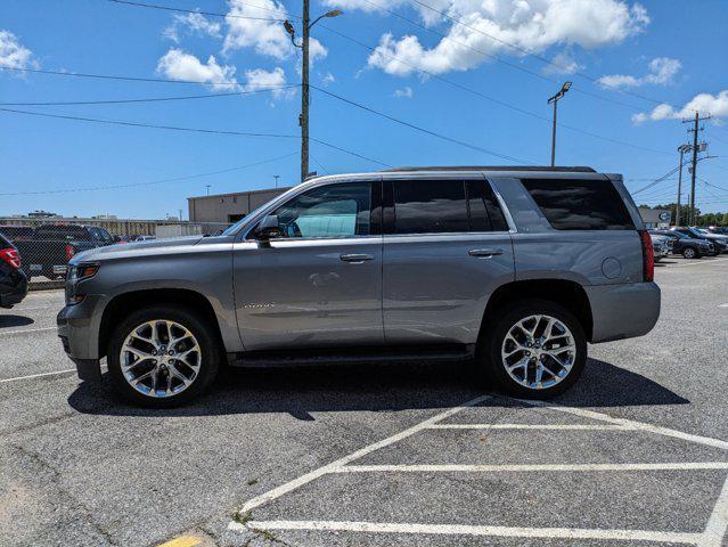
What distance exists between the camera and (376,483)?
117 inches

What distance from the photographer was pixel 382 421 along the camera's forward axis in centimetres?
392

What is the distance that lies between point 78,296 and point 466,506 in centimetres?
335

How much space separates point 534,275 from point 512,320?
0.43 m

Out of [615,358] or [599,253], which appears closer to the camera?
[599,253]

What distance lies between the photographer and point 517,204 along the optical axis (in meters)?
4.46

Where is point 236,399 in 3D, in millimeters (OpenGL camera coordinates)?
(-1098, -1084, -4410)

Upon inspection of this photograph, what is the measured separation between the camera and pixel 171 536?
2.47 m

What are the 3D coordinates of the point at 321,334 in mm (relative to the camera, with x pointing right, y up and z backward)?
(-346, -500, -4207)

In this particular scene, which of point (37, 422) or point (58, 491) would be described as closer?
point (58, 491)

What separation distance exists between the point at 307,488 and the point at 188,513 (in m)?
0.64

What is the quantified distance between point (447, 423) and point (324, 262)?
1.58 metres

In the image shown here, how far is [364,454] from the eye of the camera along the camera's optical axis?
334cm

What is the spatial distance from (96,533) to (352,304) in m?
2.32

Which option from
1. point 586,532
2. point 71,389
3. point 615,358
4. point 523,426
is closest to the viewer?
point 586,532

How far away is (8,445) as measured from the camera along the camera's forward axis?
3.50 m

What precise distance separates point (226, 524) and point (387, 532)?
0.81m

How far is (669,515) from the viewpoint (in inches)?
104

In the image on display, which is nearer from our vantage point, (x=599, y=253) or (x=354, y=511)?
(x=354, y=511)

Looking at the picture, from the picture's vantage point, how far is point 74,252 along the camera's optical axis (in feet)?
44.8

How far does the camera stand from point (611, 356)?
5.91 m

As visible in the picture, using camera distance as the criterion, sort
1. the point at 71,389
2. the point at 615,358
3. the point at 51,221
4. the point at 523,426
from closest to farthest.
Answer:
1. the point at 523,426
2. the point at 71,389
3. the point at 615,358
4. the point at 51,221

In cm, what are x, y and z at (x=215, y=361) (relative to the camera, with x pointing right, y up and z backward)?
(-122, -73, -422)
